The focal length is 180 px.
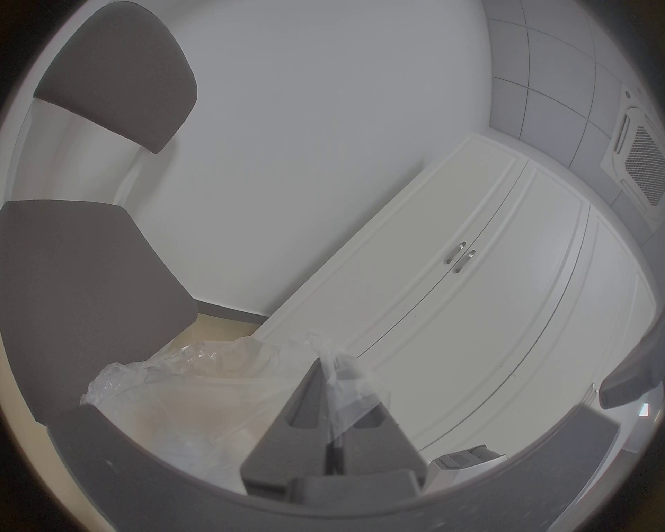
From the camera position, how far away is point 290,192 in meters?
0.70

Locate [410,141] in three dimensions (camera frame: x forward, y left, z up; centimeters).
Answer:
(82.3, -43.0, 69.6)

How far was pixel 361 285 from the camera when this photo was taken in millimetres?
693

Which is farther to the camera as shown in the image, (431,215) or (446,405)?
(431,215)

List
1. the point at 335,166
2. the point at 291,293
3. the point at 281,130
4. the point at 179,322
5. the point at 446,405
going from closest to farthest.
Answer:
the point at 179,322
the point at 446,405
the point at 281,130
the point at 335,166
the point at 291,293

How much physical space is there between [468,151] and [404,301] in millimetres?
837

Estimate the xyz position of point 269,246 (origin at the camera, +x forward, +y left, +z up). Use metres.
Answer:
(0.831, 0.300, 0.095)

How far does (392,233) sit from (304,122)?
54.2cm

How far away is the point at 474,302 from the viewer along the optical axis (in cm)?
49.3

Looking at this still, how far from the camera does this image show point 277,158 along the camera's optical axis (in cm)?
57.5

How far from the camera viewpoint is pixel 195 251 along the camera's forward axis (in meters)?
0.62

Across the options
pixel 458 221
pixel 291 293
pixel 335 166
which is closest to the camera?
pixel 458 221

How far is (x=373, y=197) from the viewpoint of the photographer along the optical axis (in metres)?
0.99

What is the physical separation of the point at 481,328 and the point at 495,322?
5.0 centimetres

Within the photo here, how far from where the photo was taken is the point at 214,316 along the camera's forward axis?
889mm

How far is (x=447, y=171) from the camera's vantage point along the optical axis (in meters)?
0.70

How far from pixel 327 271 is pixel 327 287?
73 mm

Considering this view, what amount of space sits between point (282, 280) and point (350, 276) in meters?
0.49

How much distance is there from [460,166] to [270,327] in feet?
3.94

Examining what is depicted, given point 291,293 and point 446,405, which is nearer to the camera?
point 446,405

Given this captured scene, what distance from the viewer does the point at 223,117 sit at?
1.262ft

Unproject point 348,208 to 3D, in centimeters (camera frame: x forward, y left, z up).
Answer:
(94.0, -8.6, 31.4)

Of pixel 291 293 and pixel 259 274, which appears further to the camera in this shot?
pixel 291 293
